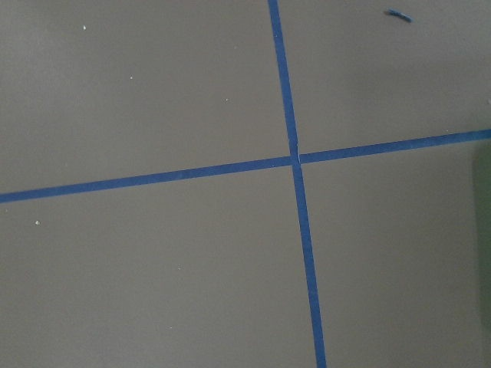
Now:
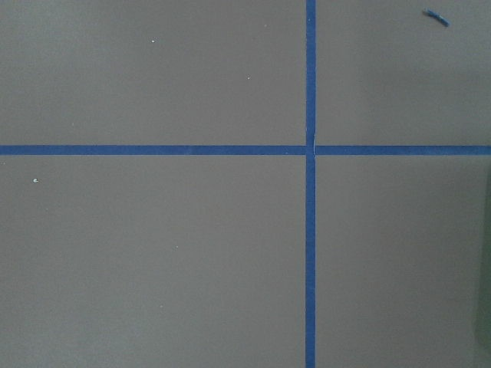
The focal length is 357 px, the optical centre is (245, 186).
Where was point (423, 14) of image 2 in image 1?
[385, 14]
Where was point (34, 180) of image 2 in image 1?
[36, 222]
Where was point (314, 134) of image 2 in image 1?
[296, 144]
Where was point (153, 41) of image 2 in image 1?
[131, 76]
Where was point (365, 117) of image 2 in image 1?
[344, 121]
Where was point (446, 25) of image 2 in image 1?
[410, 21]
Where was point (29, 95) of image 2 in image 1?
[22, 143]
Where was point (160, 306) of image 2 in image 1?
[171, 329]
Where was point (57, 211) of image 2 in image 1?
[61, 250]
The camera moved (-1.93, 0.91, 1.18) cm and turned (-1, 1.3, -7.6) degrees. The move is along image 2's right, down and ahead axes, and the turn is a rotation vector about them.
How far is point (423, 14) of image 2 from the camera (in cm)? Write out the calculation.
Match in image 1: (385, 14)
Lens distortion: small
With the camera's turn undone = (385, 14) rotated by (1, -1.3, 7.6) degrees = (399, 27)
Parallax in x = 399 - 423 = -24 px
Pixels from centre = 399 - 245 = 154 px
Depth = (focal length × move right - pixels from centre × move ahead) / parallax = (357 × (-1.93) - 154 × 1.18) / (-24) = (-689.01 - 181.72) / (-24) = -870.73 / (-24) = 36.3 cm
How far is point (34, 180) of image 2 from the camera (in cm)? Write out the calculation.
Match in image 1: (36, 222)
Lens distortion: small
With the camera's turn undone = (36, 222) rotated by (1, -1.3, 7.6) degrees = (23, 187)
Parallax in x = 23 - 34 = -11 px
Pixels from centre = 23 - 245 = -222 px
Depth = (focal length × move right - pixels from centre × move ahead) / parallax = (357 × (-1.93) - (-222) × 1.18) / (-11) = (-689.01 - (-261.96)) / (-11) = -427.05 / (-11) = 38.8 cm
